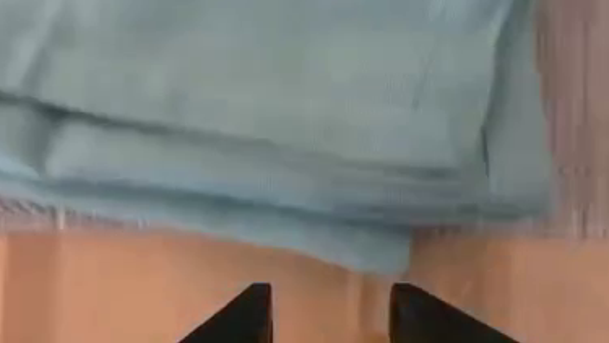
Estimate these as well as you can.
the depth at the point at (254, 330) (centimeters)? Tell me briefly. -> The point at (254, 330) appears at a camera distance of 8.0cm.
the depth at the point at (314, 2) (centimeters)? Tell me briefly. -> The point at (314, 2) appears at a camera distance of 14.7cm.
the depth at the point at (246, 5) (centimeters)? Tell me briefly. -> The point at (246, 5) appears at a camera distance of 14.5cm.
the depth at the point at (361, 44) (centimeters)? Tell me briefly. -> The point at (361, 44) appears at a camera distance of 14.6cm.
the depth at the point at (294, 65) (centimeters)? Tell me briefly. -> The point at (294, 65) appears at a camera distance of 14.4cm.
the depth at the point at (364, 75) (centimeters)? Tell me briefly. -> The point at (364, 75) appears at a camera distance of 14.4cm.
